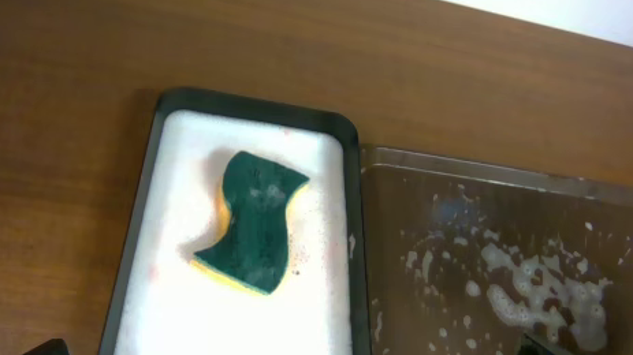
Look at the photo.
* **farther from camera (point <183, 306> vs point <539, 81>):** Point <539, 81>.
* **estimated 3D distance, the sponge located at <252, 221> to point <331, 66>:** 253 mm.
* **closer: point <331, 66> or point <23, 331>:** Point <23, 331>.
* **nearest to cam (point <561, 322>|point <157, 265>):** Point <157, 265>.
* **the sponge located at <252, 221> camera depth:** 356 mm.
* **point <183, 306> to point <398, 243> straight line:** 204 mm.
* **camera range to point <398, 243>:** 420 mm.
